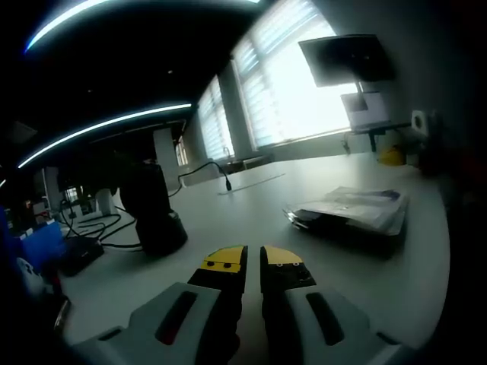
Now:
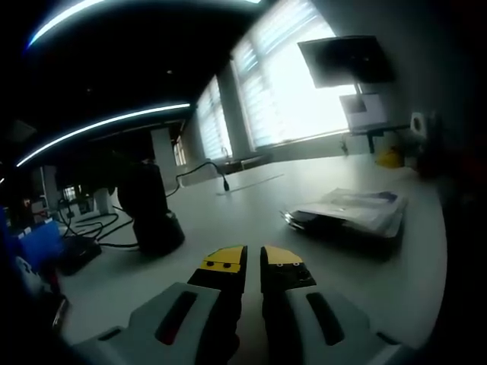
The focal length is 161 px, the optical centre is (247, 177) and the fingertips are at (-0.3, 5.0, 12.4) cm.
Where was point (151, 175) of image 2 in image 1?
[153, 175]
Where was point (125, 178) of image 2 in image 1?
[127, 178]
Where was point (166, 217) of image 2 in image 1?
[168, 217]
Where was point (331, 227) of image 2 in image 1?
[335, 226]
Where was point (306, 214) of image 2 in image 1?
[310, 213]
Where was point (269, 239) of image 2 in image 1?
[271, 238]
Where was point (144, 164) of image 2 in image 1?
[146, 164]
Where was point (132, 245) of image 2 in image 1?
[135, 246]
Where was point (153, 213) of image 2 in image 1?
[155, 213]
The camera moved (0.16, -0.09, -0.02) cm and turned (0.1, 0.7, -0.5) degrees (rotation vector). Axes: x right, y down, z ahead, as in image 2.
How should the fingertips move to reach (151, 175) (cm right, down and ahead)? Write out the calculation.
Match in image 1: (153, 175)
Lens distortion: too large to triangulate
Depth by eye ≈ 21.2 cm
Right of the camera ≈ -14.6 cm
Down from the camera ≈ -0.3 cm
Offset = (right, down, depth) - fingertips = (-14.6, -0.3, 21.2) - (-0.3, 5.0, 12.4) = (-14.3, -5.3, 8.8) cm
Between the fingers? no
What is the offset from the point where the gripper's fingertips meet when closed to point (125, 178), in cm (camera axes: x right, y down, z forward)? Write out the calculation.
Match in image 1: (127, 178)
Lens distortion: too large to triangulate
Depth by eye ≈ 19.1 cm
Right of the camera ≈ -18.3 cm
Down from the camera ≈ 0.2 cm
Offset = (right, down, depth) - fingertips = (-18.3, 0.2, 19.1) - (-0.3, 5.0, 12.4) = (-18.0, -4.8, 6.7) cm
Between the fingers? no
